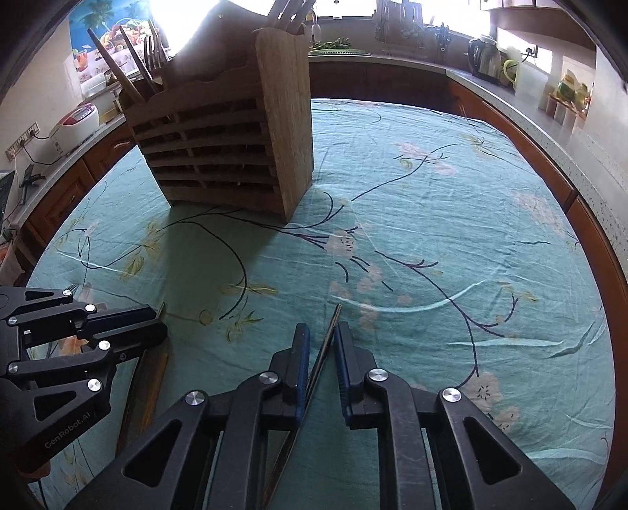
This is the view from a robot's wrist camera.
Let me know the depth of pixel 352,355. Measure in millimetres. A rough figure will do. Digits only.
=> 90
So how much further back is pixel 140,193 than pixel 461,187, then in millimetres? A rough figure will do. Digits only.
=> 42
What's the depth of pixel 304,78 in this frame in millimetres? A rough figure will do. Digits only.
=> 125
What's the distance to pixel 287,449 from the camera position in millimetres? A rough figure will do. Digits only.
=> 86
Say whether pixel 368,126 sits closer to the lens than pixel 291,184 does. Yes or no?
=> No.
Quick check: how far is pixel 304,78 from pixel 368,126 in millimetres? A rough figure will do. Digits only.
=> 168
